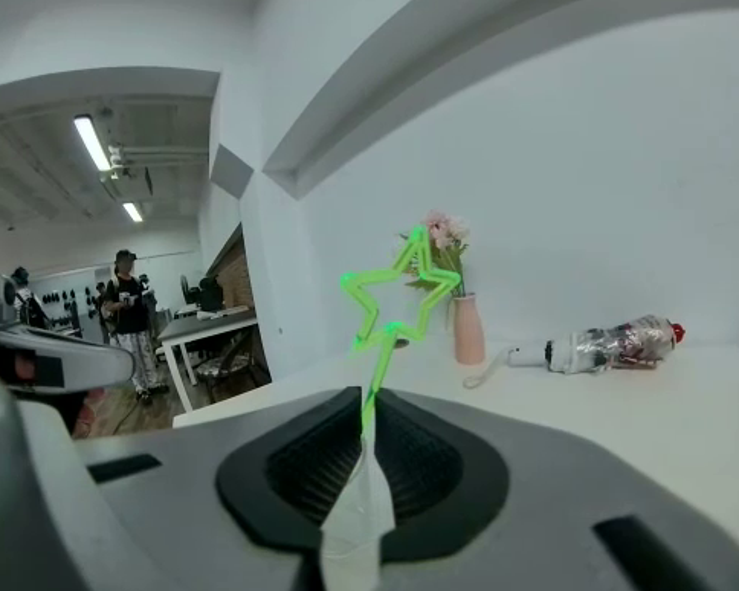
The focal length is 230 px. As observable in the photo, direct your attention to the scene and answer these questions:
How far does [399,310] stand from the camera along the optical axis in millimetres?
672

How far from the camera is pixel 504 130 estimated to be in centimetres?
34.9

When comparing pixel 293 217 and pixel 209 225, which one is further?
pixel 209 225

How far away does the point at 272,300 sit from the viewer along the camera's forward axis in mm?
959

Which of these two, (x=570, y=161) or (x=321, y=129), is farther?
(x=321, y=129)

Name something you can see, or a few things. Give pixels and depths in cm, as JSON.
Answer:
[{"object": "star stick", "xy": [402, 293], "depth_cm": 65.0}]

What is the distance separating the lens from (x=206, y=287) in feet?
8.23

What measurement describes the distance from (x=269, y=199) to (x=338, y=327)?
2.109 feet

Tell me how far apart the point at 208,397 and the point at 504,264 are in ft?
7.99

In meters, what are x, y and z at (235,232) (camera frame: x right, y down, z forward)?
(-1.104, -0.503, 1.694)

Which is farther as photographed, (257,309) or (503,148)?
(257,309)

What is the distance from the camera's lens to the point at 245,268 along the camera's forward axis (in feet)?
6.68

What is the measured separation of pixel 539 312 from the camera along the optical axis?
0.39 m

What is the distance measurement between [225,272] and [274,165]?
8.589 ft

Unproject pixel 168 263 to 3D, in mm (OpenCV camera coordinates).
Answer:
(-4617, -654, 4261)

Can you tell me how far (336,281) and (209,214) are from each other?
304.3cm

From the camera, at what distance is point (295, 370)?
1002mm

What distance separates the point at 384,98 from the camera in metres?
0.53
